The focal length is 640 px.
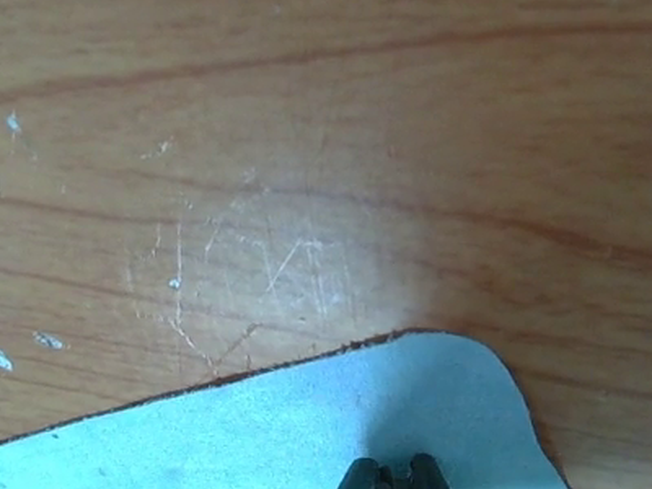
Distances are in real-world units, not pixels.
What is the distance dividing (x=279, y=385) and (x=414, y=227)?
34 mm

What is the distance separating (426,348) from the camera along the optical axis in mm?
82

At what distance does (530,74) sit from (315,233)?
0.032 meters

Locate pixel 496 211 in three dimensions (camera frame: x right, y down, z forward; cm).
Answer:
(1.9, -0.4, 7.0)

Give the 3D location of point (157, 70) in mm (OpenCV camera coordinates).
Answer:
(-19, -20, 75)

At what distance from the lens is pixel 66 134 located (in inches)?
3.31

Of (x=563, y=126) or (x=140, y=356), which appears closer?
(x=563, y=126)

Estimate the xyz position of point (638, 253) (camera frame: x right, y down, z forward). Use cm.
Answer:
(3.4, 0.1, 6.6)

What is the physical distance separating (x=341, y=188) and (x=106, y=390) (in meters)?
0.059

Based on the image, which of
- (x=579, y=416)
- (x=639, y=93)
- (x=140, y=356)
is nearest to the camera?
(x=639, y=93)

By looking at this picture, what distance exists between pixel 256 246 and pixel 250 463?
0.136 feet

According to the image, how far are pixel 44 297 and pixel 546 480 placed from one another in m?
0.079

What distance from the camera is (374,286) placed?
8.0cm

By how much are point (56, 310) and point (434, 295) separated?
6.0cm

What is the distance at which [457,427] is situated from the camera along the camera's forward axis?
8.7 cm

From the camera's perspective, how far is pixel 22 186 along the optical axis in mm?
91

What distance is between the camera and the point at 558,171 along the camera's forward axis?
0.214ft

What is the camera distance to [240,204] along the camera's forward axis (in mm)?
81

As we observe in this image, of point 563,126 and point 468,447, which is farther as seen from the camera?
point 468,447

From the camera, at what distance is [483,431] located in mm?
86

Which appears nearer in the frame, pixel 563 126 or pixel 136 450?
pixel 563 126

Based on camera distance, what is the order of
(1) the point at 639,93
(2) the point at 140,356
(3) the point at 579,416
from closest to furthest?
(1) the point at 639,93
(3) the point at 579,416
(2) the point at 140,356

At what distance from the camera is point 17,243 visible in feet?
0.319
